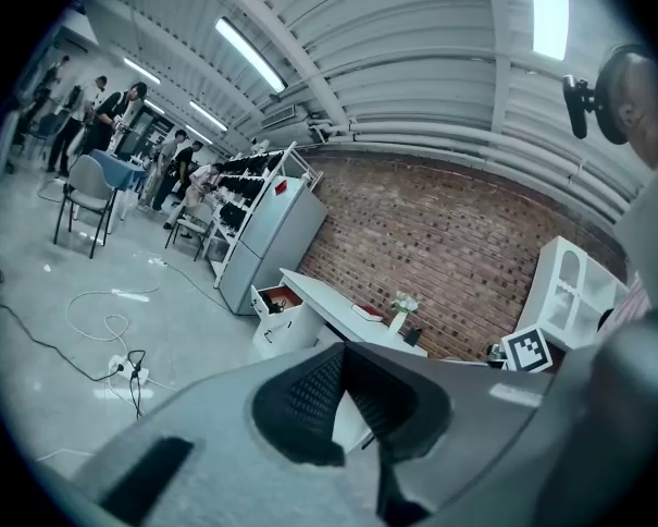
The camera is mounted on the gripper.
Operator: Please determine how far apart the surface at x=306, y=156 and the surface at x=236, y=286 are. Measure in feet. Reply in plain English.
Robot: I'd say 8 feet.
Operator: Give me the range from the camera to the surface at x=289, y=231. Measure in feet. Reply in plain English.
Robot: Estimated at 5 feet.
Operator: Please report the distance between the lens and the surface at x=236, y=286. Measure in feet. Reply in plain English.
Robot: The camera is 5 feet from the surface at x=236, y=286.
Operator: Along the viewing direction, how far away is the surface at x=220, y=225 (feet)? Reply in plain English.
Robot: The depth is 7 feet.
